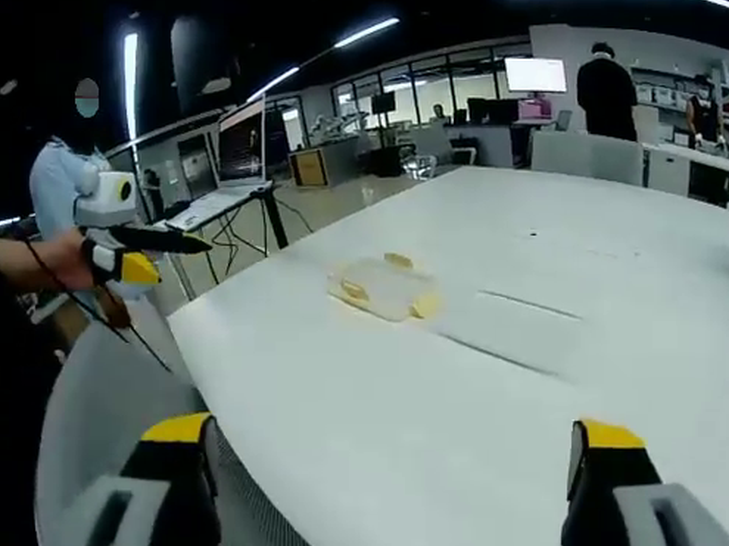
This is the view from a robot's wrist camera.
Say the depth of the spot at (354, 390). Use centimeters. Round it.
Around 31 cm.

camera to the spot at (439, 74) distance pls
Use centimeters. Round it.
Roughly 501 cm.

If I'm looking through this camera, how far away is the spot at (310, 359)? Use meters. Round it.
Around 0.37 m.

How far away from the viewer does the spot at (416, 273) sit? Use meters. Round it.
0.50 m from the camera.

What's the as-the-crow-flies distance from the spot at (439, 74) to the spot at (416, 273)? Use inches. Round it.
240 in

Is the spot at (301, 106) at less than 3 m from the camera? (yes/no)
No.

